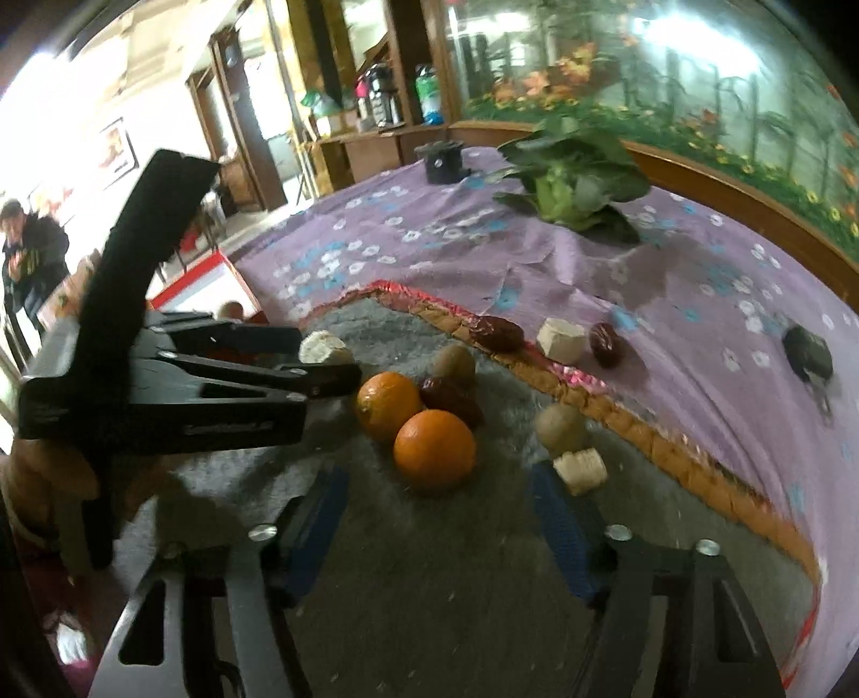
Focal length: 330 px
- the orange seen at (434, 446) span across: 3.2cm
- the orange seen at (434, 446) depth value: 12.6cm
